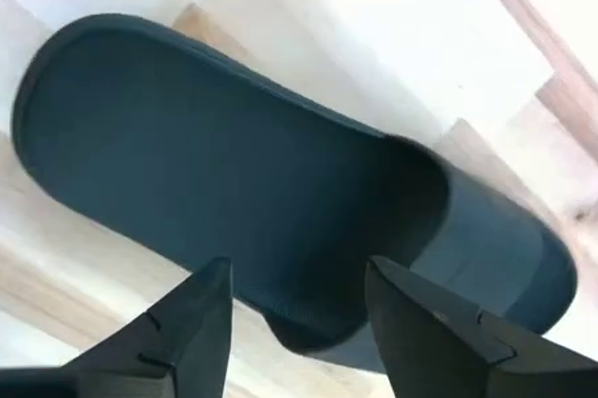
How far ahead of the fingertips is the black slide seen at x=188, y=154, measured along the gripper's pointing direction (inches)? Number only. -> 3.0
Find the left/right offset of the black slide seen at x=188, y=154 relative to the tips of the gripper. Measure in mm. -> left 43
